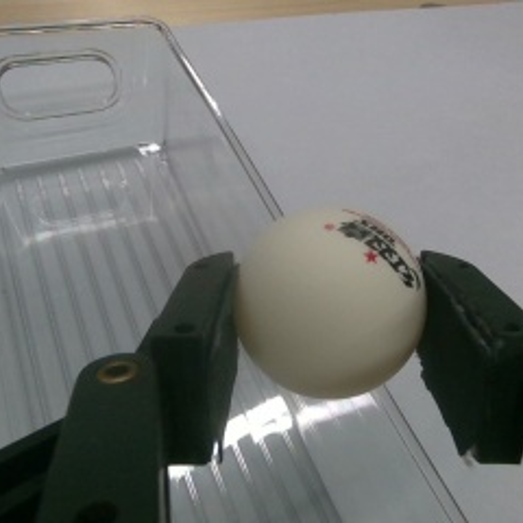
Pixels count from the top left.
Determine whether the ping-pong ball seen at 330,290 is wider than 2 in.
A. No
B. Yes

A

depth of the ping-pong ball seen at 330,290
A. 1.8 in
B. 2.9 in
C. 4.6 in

B

